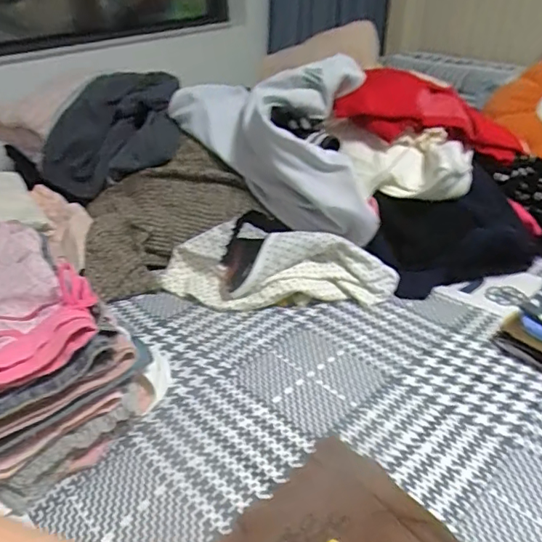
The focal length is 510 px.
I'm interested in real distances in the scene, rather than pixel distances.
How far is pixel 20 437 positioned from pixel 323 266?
479mm

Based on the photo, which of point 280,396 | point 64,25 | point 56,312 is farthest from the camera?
point 64,25

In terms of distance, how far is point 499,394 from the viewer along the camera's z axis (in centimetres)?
63.9

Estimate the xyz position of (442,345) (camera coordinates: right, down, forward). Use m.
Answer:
(0.242, 0.105, 0.716)

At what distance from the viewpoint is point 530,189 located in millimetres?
882

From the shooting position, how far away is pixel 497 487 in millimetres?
532

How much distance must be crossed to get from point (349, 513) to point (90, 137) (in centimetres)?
91.0

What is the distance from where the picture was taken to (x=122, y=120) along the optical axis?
1050 mm

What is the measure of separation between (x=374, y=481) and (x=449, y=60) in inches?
57.91

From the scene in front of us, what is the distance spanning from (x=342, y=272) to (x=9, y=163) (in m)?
0.865

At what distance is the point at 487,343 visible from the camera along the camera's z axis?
0.723 metres

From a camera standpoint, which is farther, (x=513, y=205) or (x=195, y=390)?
(x=513, y=205)

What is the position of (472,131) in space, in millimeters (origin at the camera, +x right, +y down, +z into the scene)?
(354, -245, 893)

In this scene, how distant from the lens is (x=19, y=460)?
0.516 metres

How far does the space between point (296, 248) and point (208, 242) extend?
0.151m

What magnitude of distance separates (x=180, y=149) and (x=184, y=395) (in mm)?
464

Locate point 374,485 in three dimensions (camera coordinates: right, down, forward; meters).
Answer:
(0.106, 0.219, 0.520)

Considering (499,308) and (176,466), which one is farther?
(499,308)

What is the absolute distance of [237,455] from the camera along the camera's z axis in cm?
56.3

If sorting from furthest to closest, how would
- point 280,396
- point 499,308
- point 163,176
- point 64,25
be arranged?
point 64,25
point 163,176
point 499,308
point 280,396

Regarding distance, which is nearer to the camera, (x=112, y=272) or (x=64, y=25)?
(x=112, y=272)

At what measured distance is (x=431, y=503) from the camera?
1.694 feet

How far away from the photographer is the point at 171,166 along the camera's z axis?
0.908 metres
